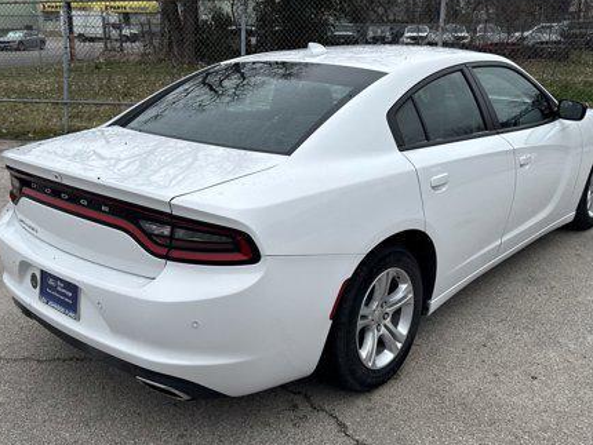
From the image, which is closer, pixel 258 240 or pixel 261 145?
pixel 258 240

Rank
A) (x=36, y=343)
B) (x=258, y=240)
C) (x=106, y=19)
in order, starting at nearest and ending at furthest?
(x=258, y=240), (x=36, y=343), (x=106, y=19)

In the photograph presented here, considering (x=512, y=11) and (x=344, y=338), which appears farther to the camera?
(x=512, y=11)

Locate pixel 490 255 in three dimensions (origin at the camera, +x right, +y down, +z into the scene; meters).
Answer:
(1.15, 0.20, 3.86)

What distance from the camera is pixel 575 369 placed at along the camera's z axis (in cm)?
328

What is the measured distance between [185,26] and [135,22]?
1870 mm

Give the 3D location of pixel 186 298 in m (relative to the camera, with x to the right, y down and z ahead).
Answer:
(-0.39, 0.27, 2.33)

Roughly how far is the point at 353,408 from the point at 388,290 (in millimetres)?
569

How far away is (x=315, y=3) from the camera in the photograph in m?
12.2

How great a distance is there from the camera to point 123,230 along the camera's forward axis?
8.24 feet

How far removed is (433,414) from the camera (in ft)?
9.56

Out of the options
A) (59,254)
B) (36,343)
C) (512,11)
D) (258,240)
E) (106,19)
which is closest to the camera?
(258,240)

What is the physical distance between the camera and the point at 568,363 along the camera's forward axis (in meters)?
3.35

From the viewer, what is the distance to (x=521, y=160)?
395 cm

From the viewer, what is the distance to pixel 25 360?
132 inches

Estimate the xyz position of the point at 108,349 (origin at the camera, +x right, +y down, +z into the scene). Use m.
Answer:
(-0.73, 0.50, 2.53)

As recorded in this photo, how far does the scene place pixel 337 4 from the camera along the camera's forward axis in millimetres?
11987

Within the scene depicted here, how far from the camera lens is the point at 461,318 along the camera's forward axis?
3.86m

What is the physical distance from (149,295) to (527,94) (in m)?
3.17

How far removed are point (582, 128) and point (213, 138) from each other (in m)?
3.13

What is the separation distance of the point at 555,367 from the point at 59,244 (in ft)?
8.14

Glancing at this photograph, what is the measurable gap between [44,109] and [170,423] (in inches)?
422

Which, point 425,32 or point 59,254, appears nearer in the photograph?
point 59,254
